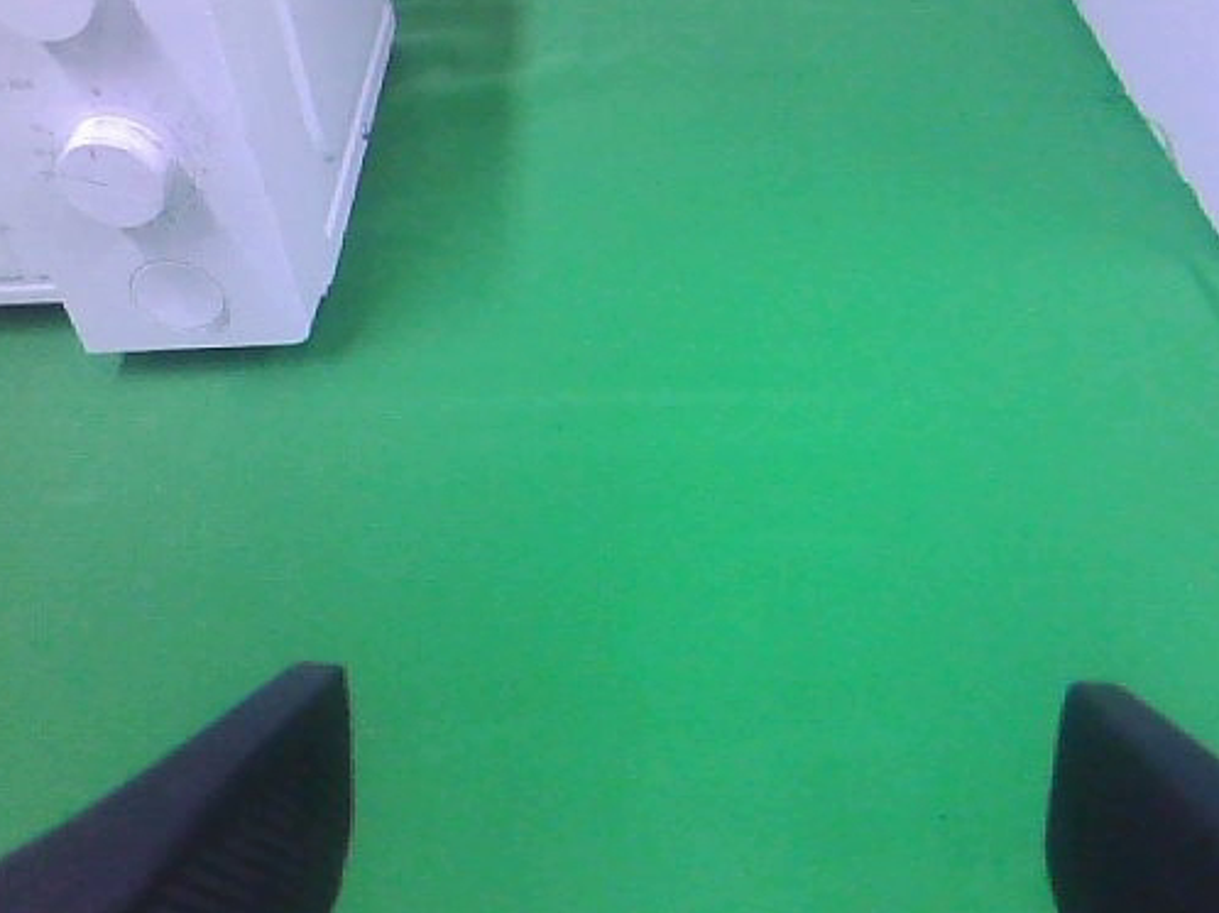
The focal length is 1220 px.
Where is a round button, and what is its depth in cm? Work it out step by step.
Position in the image: (179, 294)
Edge pixels: (133, 296), (223, 296)
Span in the image = 223 - 133 = 90 px
Actual span ≈ 3.5 cm
Depth = focal length * actual span / span in the image = 1220 * 3.5 / 90 = 47.4 cm
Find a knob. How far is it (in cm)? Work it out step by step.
Position in the image: (118, 167)
Edge pixels: (94, 219), (141, 125)
Span in the image = sqrt((141 - 94)^2 + (219 - 125)^2) = 105 px
Actual span ≈ 4.0 cm
Depth = focal length * actual span / span in the image = 1220 * 4.0 / 105 = 46.5 cm
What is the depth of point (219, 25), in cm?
42.7
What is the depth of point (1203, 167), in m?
0.61
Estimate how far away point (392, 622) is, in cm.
43.5
